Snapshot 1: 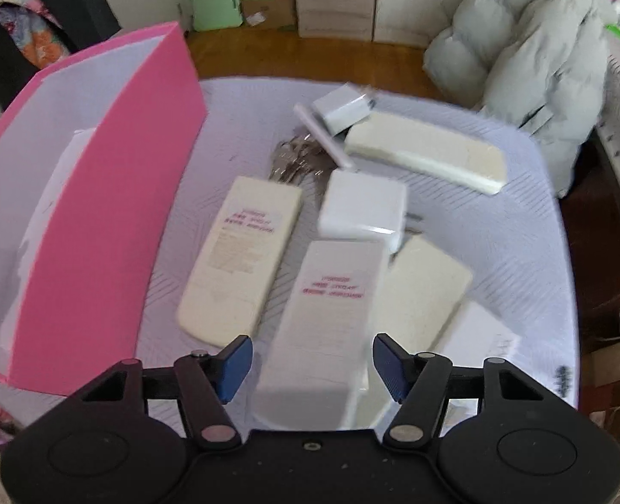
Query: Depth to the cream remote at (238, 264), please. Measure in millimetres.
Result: 207 millimetres
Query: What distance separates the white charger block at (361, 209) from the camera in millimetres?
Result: 205 millimetres
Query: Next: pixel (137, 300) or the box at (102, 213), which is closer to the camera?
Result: the box at (102, 213)
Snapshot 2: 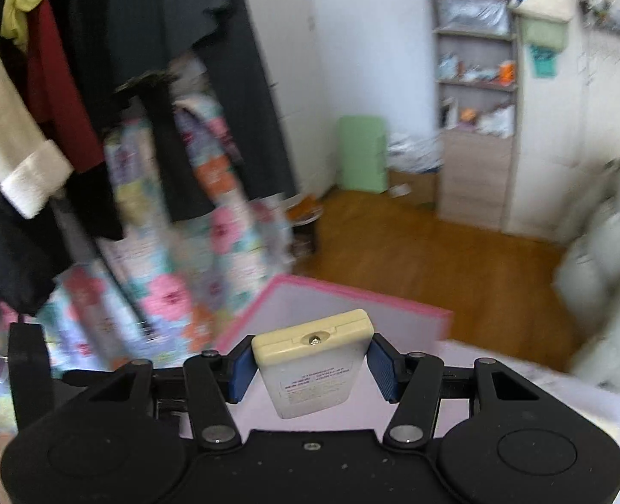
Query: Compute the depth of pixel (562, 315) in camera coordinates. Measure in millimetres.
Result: 1180 millimetres
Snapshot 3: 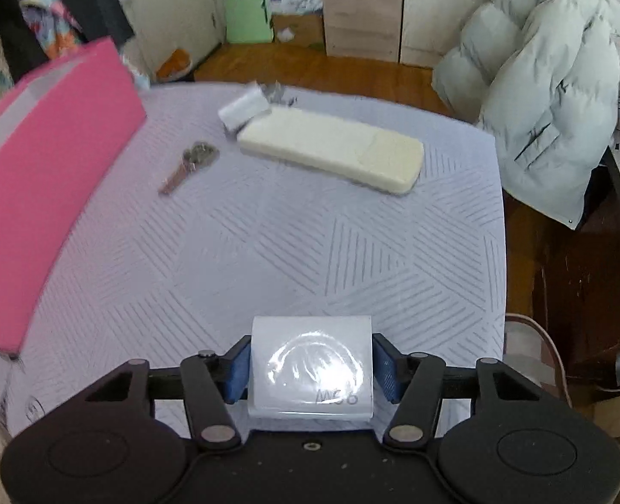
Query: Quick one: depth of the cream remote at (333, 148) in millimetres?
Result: 219 millimetres
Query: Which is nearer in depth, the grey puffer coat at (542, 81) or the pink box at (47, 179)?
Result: the pink box
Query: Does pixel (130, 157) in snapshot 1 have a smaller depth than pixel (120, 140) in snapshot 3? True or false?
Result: true
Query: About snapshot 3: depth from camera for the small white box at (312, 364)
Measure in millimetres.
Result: 121 millimetres
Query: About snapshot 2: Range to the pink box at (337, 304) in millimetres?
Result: 365 millimetres
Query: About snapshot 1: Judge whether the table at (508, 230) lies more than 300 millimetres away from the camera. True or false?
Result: false
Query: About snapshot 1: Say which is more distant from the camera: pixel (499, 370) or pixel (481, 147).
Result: pixel (481, 147)
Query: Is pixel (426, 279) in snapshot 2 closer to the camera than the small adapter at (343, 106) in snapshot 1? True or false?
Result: false
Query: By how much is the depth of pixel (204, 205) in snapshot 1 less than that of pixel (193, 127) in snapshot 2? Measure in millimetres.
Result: 681 millimetres
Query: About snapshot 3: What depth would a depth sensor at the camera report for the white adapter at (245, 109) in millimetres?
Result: 237 millimetres
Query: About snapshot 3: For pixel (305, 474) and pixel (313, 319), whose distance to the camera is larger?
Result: pixel (313, 319)
